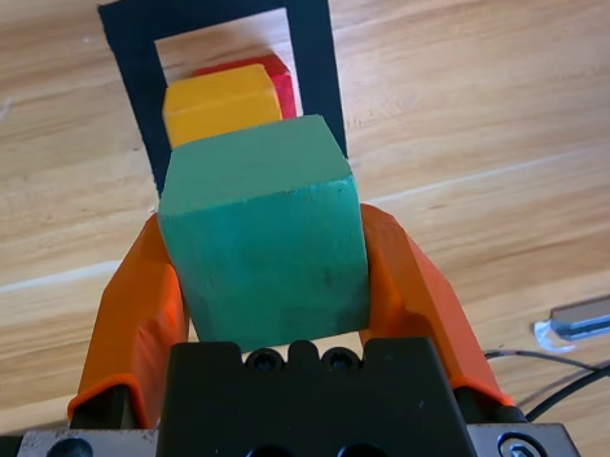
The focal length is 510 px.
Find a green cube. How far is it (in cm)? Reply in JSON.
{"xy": [267, 232], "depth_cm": 10.9}
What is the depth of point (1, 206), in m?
0.266
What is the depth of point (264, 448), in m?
0.066
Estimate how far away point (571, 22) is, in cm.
24.8
